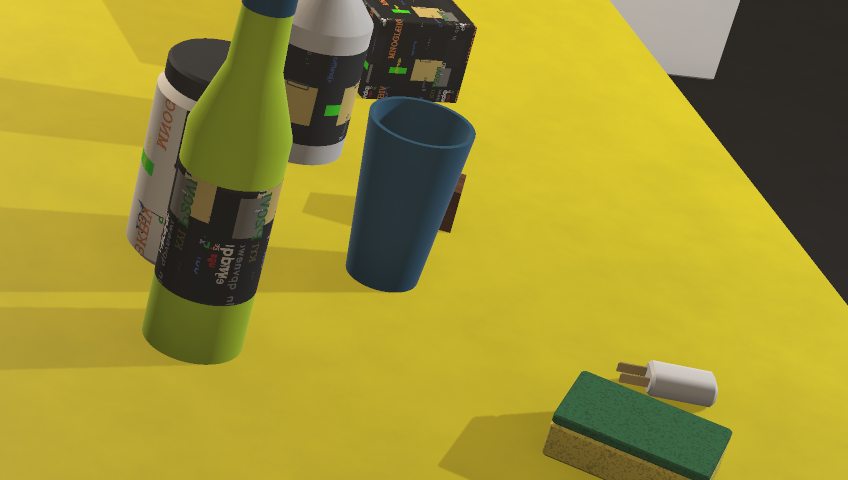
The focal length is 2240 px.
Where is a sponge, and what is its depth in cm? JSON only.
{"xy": [632, 435], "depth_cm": 128.2}
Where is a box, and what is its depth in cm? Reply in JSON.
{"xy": [416, 50], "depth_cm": 166.2}
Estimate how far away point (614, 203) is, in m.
1.615
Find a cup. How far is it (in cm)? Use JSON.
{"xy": [404, 189], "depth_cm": 137.6}
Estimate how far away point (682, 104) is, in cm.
180.9
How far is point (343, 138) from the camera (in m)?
1.562
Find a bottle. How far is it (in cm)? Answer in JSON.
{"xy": [224, 196], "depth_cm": 123.8}
